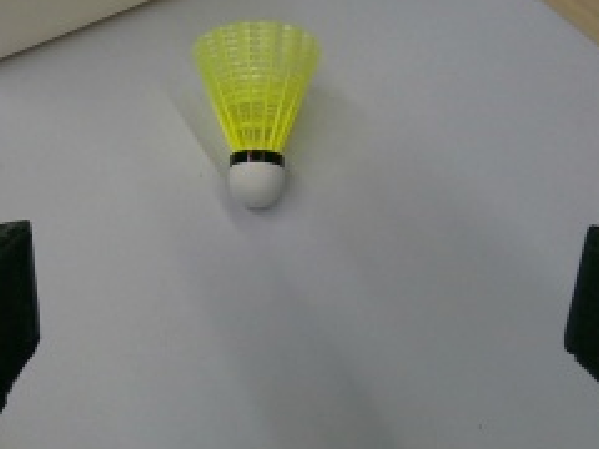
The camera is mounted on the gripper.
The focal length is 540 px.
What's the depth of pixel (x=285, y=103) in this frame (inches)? Estimated at 10.0in.
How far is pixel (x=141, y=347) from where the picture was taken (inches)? Maybe 9.1in.
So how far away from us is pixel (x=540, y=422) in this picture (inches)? 9.1in from the camera.
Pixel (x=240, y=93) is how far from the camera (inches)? 9.8in or so.
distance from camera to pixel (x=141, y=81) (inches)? 11.7in.
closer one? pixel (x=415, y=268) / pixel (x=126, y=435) That would be pixel (x=126, y=435).
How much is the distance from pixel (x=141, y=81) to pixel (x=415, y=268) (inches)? approx 7.1in
